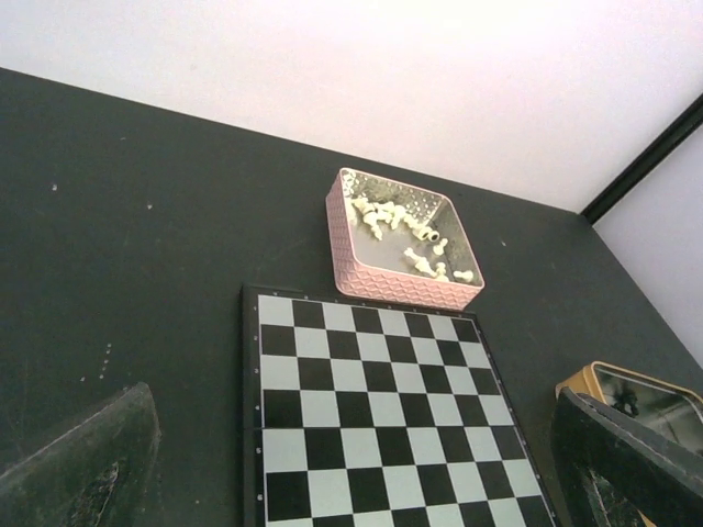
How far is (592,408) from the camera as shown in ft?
0.263

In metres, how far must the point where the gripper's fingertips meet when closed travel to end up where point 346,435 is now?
0.274

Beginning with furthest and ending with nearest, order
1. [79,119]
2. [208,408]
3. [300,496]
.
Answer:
1. [79,119]
2. [208,408]
3. [300,496]

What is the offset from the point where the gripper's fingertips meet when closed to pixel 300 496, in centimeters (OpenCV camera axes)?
(-3.8, 13.1, 20.9)

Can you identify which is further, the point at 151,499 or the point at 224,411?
the point at 224,411

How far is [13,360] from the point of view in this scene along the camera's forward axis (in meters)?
0.303

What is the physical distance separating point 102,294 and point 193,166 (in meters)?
0.215

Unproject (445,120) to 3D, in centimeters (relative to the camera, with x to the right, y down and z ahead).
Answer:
(15.1, -24.0, 70.2)

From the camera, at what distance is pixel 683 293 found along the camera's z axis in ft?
2.514

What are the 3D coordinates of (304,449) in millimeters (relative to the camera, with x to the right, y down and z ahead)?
(-37, 140, 328)

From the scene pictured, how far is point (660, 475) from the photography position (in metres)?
0.062

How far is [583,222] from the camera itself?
2.918 ft

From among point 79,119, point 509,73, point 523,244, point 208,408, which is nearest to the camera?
point 208,408

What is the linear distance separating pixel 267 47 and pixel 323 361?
42.3cm

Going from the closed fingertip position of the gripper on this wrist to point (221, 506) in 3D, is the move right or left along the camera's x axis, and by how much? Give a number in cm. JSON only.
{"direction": "left", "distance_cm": 9.2}

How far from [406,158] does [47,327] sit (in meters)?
0.581

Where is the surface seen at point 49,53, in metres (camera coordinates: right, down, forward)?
(-0.369, -0.260, 0.518)

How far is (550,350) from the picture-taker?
55.7 centimetres

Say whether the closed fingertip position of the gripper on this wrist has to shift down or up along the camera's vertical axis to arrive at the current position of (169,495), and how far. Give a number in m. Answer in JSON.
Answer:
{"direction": "down", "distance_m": 0.121}

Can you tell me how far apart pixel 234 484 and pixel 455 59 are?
0.607 m

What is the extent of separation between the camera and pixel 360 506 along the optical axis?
12.45 inches

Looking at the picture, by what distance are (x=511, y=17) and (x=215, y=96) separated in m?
0.427

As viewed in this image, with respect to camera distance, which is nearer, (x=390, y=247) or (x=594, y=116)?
(x=390, y=247)

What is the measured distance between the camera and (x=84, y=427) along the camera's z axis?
7.2 centimetres

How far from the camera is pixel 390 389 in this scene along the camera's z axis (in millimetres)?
397

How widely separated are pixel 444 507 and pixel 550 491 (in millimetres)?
141

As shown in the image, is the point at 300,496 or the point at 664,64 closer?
the point at 300,496
